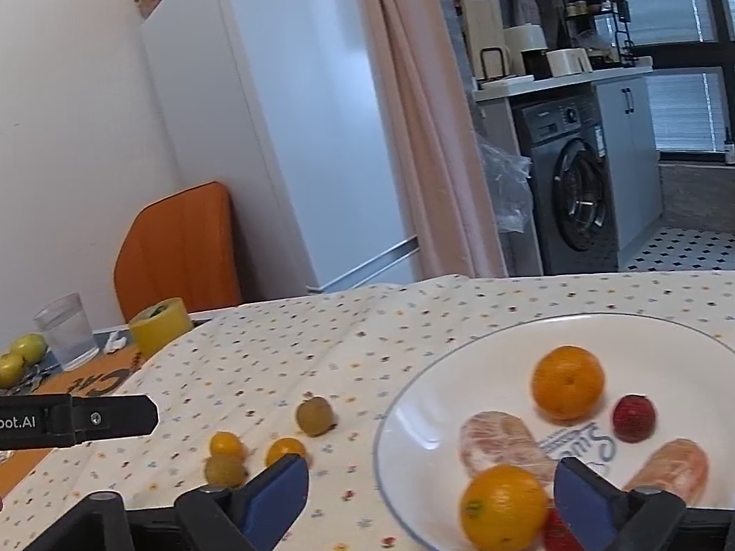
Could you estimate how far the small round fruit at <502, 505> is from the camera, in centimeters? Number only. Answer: 20.1
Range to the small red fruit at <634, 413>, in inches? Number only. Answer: 9.9
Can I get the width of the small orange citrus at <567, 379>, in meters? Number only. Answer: 0.040
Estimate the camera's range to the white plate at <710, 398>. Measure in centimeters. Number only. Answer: 24.5
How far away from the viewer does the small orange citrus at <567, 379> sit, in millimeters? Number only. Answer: 270
